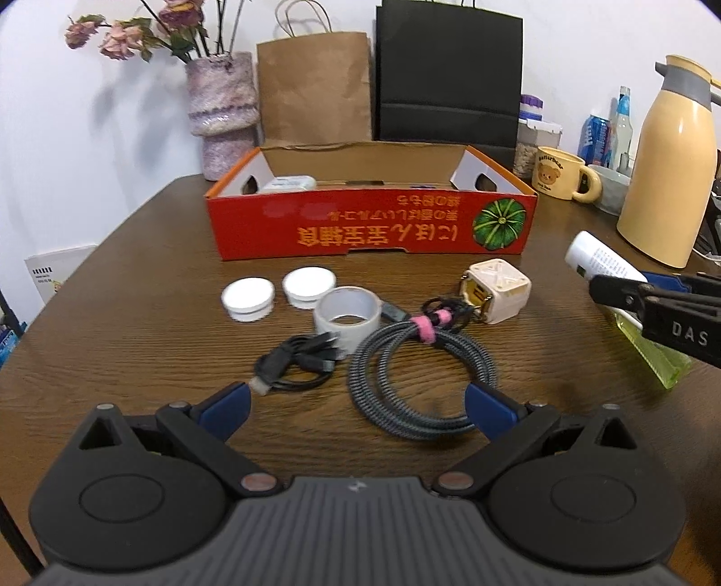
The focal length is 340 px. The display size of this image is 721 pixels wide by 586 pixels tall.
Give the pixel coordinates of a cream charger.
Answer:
(498, 291)

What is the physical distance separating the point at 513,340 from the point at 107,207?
943 mm

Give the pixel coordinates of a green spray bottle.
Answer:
(653, 356)

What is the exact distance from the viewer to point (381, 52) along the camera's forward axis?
17.47 inches

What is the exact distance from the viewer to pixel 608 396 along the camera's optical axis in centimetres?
18.7

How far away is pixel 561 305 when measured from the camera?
27.1cm

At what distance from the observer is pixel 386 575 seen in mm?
36

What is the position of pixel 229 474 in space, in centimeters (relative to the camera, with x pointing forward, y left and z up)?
(6.0, 2.7, -3.7)

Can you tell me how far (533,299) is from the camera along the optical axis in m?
0.28

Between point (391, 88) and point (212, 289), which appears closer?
point (212, 289)

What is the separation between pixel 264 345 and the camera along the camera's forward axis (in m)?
0.24

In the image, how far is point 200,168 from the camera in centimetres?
65.4

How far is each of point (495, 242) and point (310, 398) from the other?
24.8 centimetres

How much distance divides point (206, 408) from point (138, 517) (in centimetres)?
6.3

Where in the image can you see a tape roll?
[347,316]

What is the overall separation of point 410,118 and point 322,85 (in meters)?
0.17

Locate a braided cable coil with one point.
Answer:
[419,379]

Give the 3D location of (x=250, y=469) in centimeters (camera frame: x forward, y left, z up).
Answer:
(6.4, 2.3, -3.6)

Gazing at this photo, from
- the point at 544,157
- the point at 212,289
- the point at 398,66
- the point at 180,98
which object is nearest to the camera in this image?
the point at 212,289

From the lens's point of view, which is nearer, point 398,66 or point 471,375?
point 471,375

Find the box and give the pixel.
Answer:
[369,226]

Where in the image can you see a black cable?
[295,361]

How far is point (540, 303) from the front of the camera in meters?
0.27
